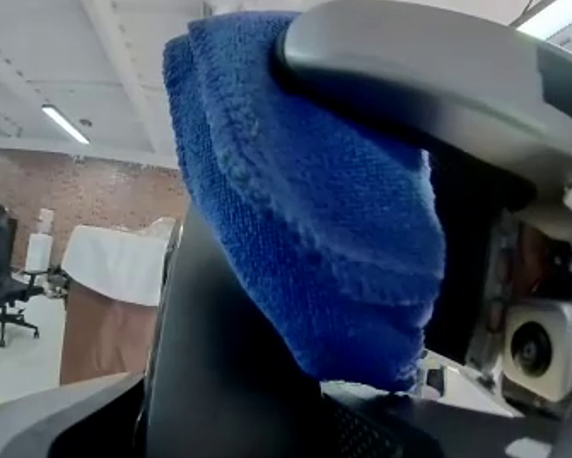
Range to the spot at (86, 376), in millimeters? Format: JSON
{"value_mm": 648}

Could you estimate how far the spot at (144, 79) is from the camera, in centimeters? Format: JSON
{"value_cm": 244}

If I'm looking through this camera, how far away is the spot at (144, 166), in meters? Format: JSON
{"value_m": 3.95}

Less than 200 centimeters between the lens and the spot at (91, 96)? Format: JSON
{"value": false}

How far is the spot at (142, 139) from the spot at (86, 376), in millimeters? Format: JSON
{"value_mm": 4176}

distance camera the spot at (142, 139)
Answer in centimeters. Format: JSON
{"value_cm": 384}

